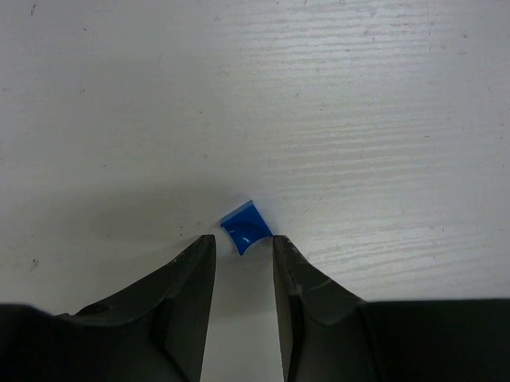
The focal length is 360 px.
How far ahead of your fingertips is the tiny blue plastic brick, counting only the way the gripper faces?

0.2 in

